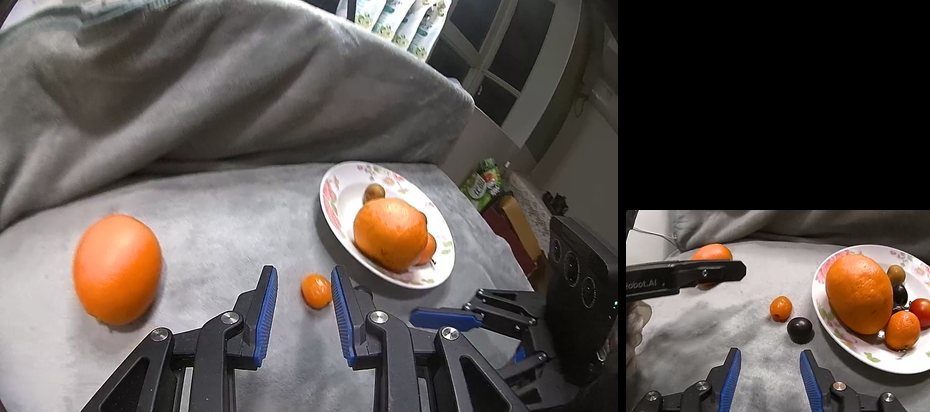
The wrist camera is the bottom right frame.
Input: From where this photo was taken, how far away is the dark tomato at pixel (x=799, y=329)?
1: 56.7 cm
2: 16.0 cm
3: 8.5 cm
4: 30.1 cm
Output: 2
Input: How wide does the dark tomato at pixel (x=799, y=329) measure?
Output: 2.5 cm
Input: From the camera, how far is the big orange at pixel (x=859, y=293)?
1: 21.0 cm
2: 38.9 cm
3: 11.4 cm
Output: 3
